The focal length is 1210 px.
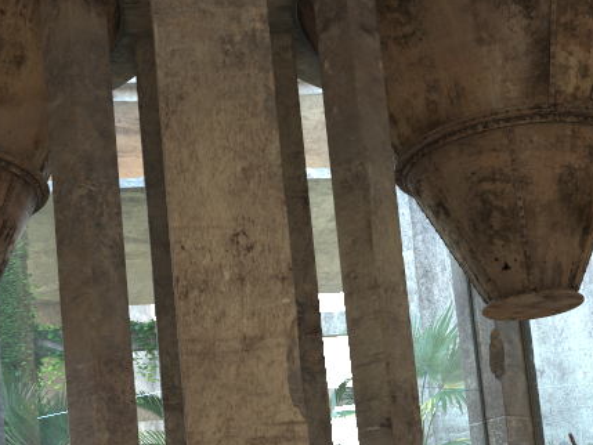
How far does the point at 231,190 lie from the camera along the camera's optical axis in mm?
6645

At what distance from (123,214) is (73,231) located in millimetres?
40141

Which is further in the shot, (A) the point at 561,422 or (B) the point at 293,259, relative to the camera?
(A) the point at 561,422

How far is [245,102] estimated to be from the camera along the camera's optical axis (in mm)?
6818

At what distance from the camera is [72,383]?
7827 mm

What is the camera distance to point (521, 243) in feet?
30.8

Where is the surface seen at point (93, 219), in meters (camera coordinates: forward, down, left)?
(8.08, -0.01, 1.30)

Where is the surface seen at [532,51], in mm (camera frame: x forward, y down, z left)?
(9202, -1230, -1737)

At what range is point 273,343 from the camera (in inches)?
251

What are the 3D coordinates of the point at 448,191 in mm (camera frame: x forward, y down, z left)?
(9619, -237, -1185)

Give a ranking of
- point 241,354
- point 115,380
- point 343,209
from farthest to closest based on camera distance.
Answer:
point 343,209
point 115,380
point 241,354

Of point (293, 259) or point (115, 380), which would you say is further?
point (293, 259)

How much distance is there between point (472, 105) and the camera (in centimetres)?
934

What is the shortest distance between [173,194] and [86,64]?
7.10 ft

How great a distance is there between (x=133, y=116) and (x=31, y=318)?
8757mm

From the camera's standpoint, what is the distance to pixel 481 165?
9.39 meters

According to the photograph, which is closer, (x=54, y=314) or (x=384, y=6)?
(x=384, y=6)

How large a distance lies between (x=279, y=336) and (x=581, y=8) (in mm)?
4162

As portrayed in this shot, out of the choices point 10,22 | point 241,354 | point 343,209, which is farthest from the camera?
point 10,22

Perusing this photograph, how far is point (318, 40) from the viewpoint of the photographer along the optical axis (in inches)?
346

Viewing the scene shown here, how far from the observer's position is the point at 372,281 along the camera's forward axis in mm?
8053

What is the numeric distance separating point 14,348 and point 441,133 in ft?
121

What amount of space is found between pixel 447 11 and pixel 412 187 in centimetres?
146
